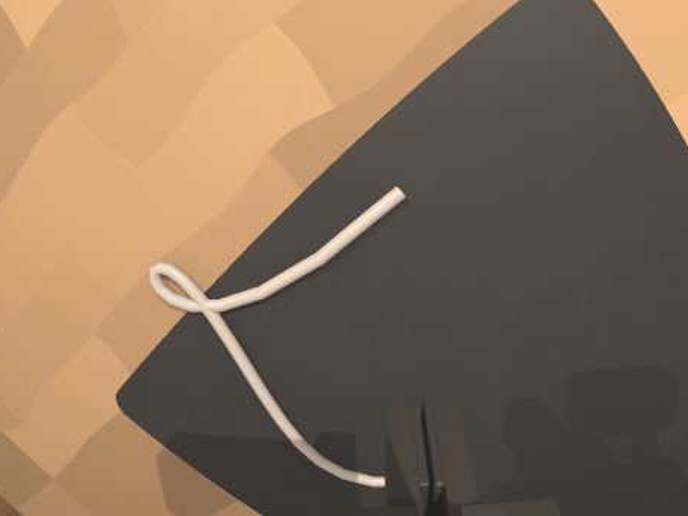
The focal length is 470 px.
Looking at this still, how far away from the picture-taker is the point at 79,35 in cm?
16.8

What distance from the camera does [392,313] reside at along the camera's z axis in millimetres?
203

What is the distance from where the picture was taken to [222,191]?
18.9 cm

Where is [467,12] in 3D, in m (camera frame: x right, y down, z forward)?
(0.046, -0.095, 0.160)

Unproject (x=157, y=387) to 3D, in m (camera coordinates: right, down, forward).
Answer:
(-0.097, 0.066, 0.224)

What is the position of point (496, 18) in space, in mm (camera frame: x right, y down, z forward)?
(57, -94, 160)

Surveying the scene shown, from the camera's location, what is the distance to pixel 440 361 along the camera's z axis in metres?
0.210

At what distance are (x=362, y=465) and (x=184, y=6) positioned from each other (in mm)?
234

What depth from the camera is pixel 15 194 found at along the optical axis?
0.194m

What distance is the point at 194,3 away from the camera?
0.537 ft

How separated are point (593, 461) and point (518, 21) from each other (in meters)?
0.236

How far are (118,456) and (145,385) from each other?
66 mm

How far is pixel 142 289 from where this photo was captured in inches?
8.11

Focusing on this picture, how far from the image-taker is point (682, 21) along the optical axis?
0.151 meters

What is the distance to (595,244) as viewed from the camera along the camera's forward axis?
187 millimetres

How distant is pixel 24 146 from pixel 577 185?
25.1 cm
